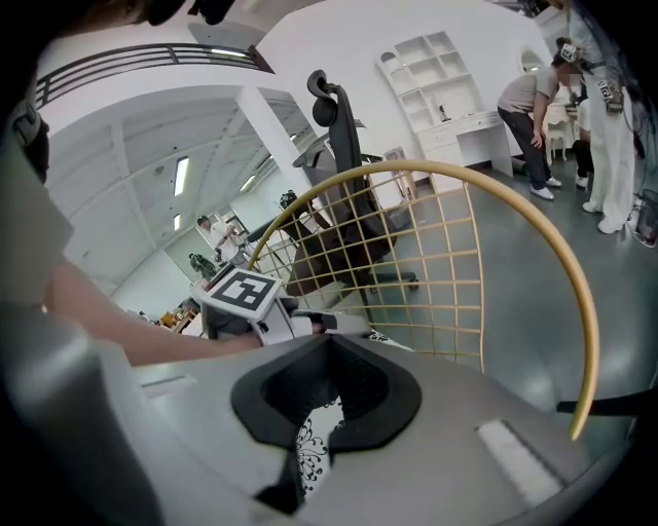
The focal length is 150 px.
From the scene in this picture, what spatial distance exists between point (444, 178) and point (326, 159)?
1.273 m

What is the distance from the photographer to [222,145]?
7.552ft

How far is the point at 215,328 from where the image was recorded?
13.2 cm

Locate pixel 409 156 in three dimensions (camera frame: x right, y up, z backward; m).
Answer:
(1.050, 1.409, -1.763)

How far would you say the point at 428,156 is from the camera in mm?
1291

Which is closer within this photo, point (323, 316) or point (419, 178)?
point (323, 316)

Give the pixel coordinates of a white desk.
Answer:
(468, 133)

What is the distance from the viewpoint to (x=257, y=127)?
144.1 cm

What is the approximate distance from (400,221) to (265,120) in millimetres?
1893

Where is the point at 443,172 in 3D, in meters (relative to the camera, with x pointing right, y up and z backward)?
(0.111, 0.088, -0.123)

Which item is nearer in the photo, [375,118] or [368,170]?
[368,170]

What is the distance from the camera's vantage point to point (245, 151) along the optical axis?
3241mm

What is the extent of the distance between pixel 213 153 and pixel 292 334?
13.569ft

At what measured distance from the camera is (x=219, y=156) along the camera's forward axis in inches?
104.20

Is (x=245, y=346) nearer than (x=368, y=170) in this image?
Yes

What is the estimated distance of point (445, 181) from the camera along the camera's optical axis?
1.355 meters

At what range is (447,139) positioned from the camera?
42.93 inches

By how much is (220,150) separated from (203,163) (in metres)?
0.517
